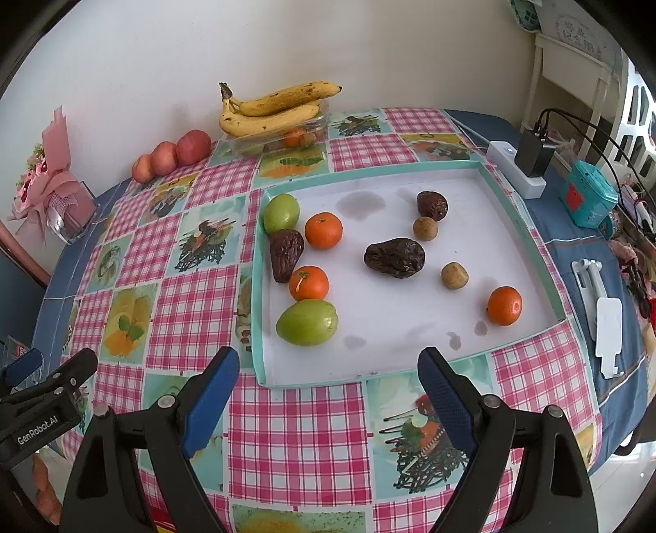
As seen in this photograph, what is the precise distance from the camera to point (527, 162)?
0.243m

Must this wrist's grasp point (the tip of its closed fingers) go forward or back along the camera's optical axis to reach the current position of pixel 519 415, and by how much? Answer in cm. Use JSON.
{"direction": "back", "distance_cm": 7.2}

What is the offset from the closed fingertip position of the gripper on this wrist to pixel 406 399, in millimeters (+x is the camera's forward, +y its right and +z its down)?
(54, 64, 60)

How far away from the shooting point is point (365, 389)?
193 millimetres

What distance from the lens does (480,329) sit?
198 millimetres

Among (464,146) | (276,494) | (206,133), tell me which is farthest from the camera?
(206,133)

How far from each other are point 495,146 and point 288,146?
35.1 cm

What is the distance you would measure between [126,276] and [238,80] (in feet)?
1.424

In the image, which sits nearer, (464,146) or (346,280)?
(346,280)

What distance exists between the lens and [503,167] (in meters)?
0.294

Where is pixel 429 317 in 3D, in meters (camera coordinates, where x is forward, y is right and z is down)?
(0.213, 0.092, 0.032)

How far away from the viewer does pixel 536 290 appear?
20.0 cm

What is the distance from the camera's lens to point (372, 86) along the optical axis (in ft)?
1.309

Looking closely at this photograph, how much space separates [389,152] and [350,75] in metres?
0.231

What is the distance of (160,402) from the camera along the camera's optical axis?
0.066 m

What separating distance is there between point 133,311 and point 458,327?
1.286 feet

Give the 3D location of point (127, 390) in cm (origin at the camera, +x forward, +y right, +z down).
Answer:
(21.3, -24.3, 13.2)

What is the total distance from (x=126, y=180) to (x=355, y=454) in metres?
0.808

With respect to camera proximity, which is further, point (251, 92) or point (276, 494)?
point (251, 92)

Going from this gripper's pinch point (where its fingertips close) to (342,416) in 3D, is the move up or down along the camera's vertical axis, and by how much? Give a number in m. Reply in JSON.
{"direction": "down", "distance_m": 0.073}

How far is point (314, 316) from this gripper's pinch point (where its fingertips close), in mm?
69

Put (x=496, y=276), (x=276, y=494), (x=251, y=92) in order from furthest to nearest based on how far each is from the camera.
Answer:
(x=251, y=92) → (x=496, y=276) → (x=276, y=494)

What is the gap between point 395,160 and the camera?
0.319 meters

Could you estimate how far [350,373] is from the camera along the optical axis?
0.661 ft

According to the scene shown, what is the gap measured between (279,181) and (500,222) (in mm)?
300

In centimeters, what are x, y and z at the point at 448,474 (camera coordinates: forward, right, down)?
(14.1, 9.8, 15.6)
